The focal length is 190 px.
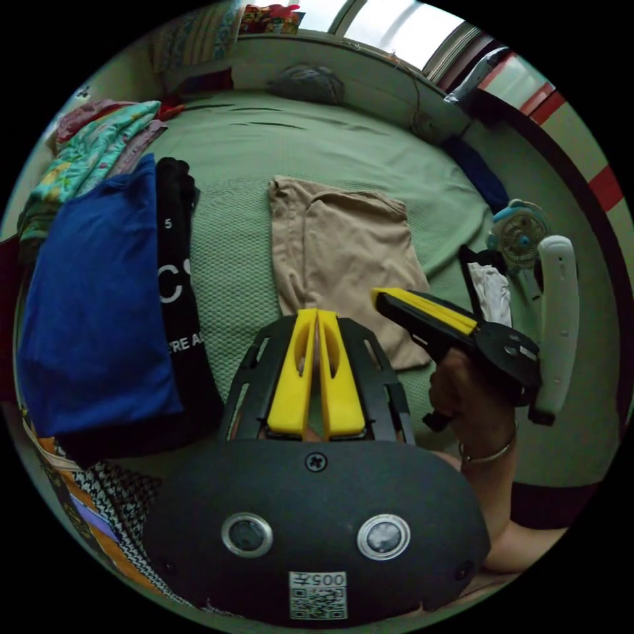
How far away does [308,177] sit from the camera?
309mm

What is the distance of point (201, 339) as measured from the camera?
0.173m

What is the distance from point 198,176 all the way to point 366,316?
1.358 ft

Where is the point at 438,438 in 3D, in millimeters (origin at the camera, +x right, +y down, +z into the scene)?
(218, 211, 257)

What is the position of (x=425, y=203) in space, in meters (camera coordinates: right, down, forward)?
(0.292, -0.324, 0.396)

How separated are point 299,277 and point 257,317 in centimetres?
7.8

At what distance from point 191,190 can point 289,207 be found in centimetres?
14.6

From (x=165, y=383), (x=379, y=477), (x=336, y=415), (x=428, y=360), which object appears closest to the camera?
(x=379, y=477)

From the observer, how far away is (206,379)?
0.177 meters

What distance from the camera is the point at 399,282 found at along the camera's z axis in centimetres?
29.0

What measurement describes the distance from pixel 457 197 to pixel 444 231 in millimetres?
353

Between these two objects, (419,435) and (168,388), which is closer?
(168,388)

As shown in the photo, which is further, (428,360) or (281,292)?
(428,360)

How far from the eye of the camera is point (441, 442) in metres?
0.255

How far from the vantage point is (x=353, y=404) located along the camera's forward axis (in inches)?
2.76

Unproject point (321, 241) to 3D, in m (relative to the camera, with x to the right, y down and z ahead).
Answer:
(0.004, -0.120, 0.260)

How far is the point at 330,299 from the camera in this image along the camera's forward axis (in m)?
0.255

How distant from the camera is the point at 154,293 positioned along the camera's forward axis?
0.133 meters

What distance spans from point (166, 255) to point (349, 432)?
0.210 metres

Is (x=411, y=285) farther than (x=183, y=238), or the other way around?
(x=411, y=285)

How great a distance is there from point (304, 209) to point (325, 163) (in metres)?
0.207

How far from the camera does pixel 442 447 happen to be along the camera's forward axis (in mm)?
253

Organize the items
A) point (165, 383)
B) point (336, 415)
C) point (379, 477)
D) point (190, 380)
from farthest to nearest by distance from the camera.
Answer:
point (190, 380) → point (165, 383) → point (336, 415) → point (379, 477)
